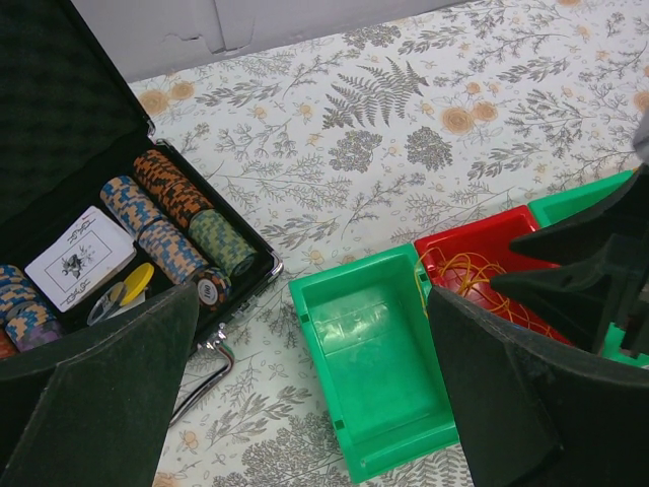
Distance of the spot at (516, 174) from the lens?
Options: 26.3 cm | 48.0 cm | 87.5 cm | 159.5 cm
48.0 cm
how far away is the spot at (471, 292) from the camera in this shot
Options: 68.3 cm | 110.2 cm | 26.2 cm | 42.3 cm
42.3 cm
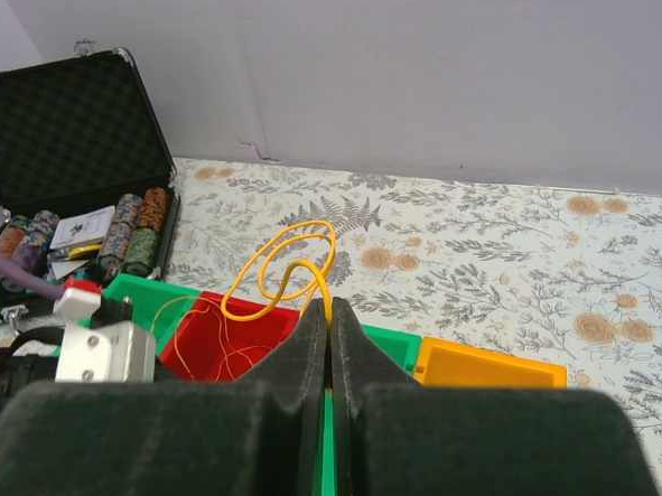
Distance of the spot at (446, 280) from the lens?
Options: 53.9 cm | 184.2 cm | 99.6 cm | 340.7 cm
53.9 cm
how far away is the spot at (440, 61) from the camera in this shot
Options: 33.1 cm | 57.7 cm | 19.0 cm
57.7 cm
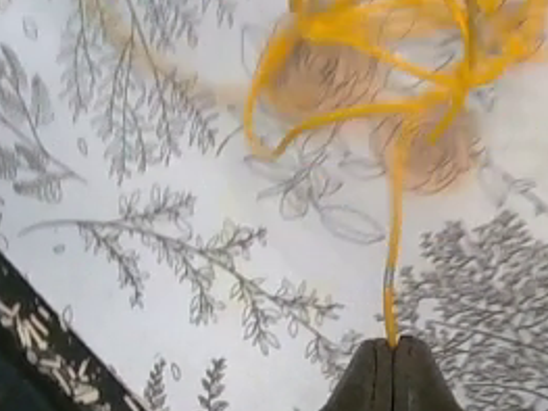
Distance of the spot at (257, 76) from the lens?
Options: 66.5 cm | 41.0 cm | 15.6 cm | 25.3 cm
25.3 cm
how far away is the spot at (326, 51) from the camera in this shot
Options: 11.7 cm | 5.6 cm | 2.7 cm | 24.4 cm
24.4 cm
